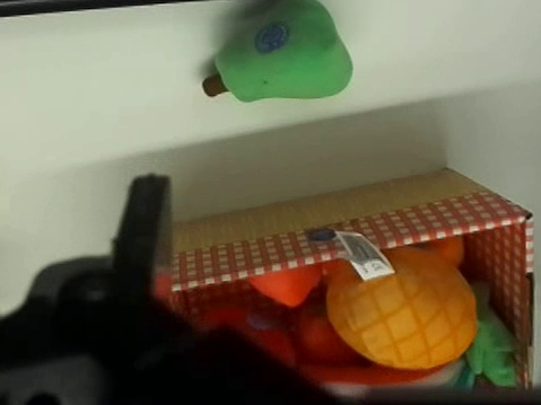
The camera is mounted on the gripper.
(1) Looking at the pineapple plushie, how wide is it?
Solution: roughly 94mm
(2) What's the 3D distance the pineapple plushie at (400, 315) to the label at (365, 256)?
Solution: It's about 43mm.
